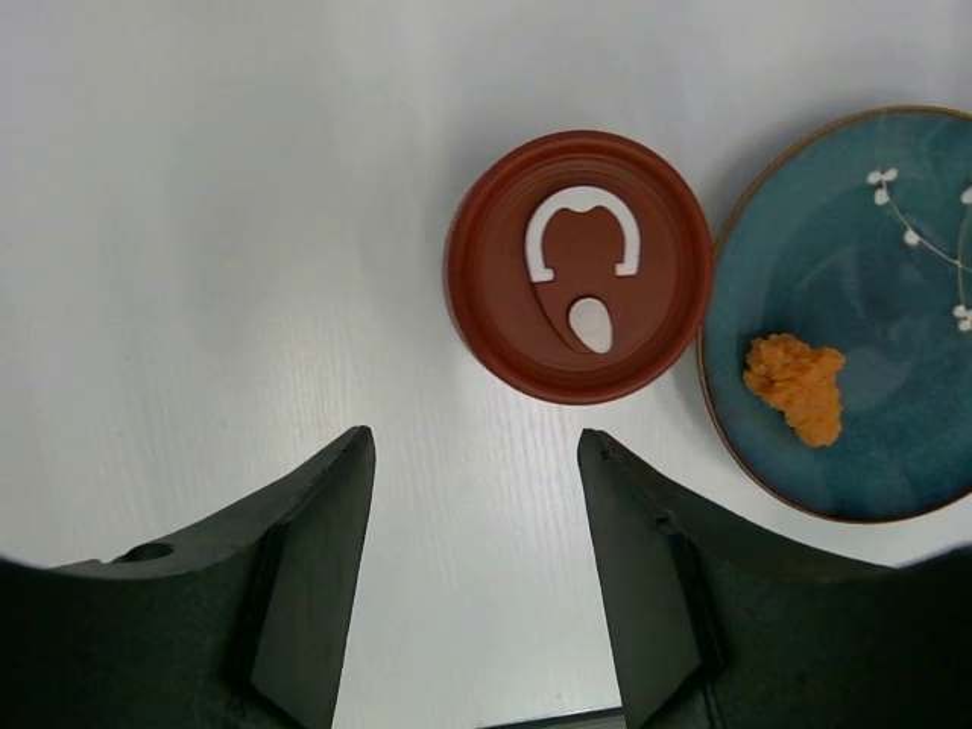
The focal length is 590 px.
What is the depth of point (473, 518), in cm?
32.2
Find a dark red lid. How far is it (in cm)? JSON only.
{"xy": [579, 251], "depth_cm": 23.9}
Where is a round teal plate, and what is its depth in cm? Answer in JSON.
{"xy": [842, 246], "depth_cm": 31.1}
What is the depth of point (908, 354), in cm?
32.5
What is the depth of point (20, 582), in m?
0.04
